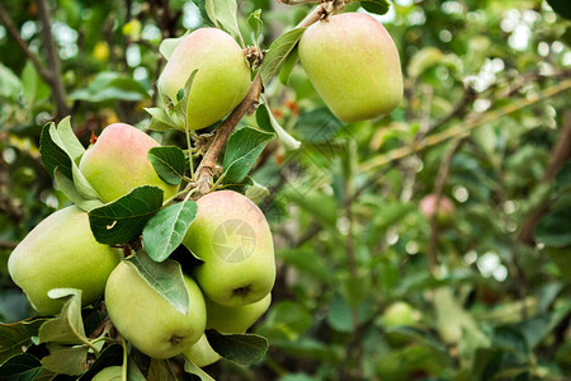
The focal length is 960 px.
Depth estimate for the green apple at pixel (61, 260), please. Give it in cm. 63.9 centimetres
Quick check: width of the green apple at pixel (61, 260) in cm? 6.7 centimetres
